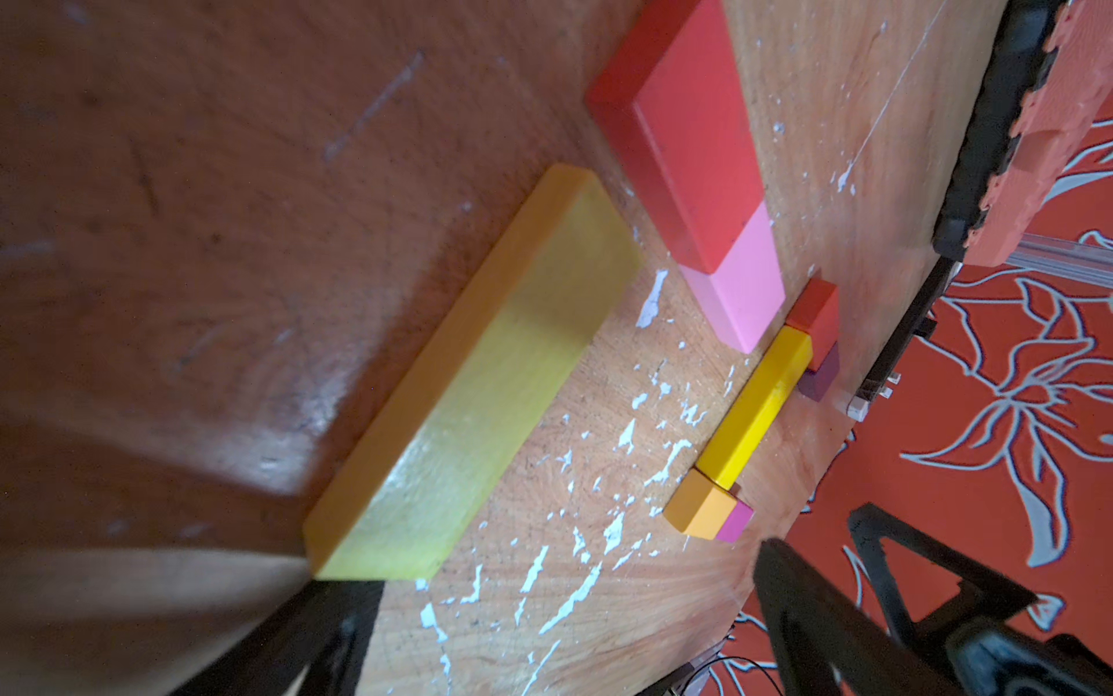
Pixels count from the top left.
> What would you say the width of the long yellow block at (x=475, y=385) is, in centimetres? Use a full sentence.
To fit around the long yellow block at (x=475, y=385), the fingers should spread 3.0 cm.
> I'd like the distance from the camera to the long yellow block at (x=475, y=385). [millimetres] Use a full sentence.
From where the picture was taken, the long yellow block at (x=475, y=385) is about 78 mm away.
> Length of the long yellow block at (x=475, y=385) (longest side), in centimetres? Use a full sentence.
End to end, the long yellow block at (x=475, y=385) spans about 8.9 cm.
